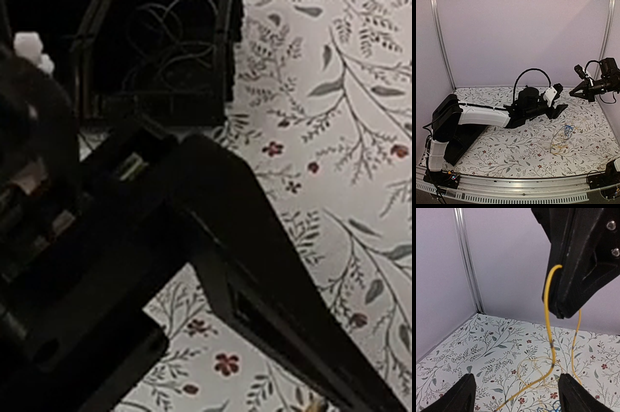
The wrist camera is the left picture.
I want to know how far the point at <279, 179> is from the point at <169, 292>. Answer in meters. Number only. 0.130
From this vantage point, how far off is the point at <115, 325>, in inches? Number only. 7.3
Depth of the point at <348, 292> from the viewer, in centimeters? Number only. 45.0
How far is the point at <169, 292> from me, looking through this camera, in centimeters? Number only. 46.8
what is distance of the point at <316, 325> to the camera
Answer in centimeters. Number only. 15.1
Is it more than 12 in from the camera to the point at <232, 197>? No.
